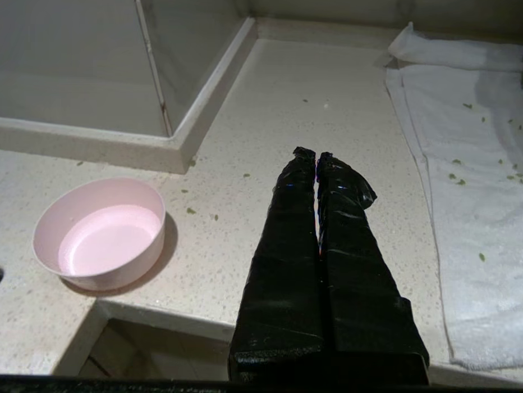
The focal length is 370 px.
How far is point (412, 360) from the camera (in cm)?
6.8
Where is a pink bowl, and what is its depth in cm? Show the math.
Pixel: (98, 240)
Edge pixels: (34, 234), (164, 234)
Size in the image = 164 - 34 = 130 px
Physical size ~ 12.0 cm
Distance = focal length * physical size / size in the image = 370 * 12.0 / 130 = 34.2 cm
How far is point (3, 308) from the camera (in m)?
0.326
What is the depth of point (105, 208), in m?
0.393
